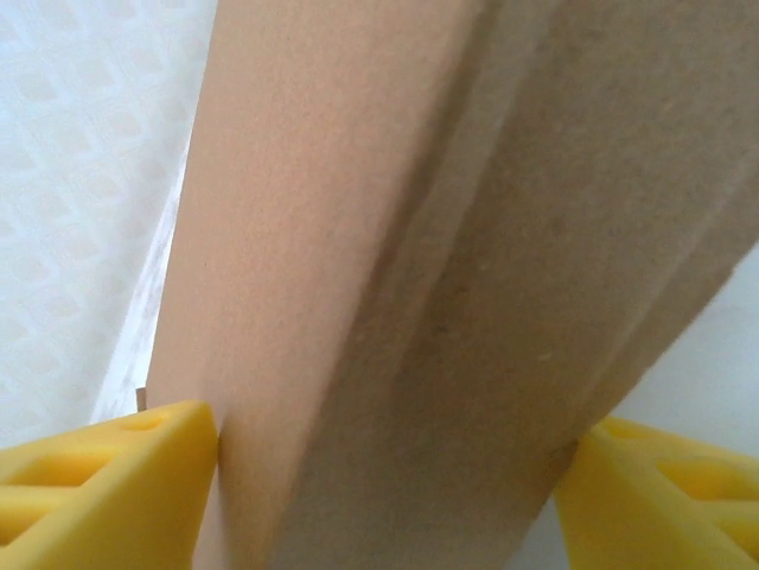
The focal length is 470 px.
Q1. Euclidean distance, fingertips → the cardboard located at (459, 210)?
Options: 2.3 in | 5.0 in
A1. 2.3 in

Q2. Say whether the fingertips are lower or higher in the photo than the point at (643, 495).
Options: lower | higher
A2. higher

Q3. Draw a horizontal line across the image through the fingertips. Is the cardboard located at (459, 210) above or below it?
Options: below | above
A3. above

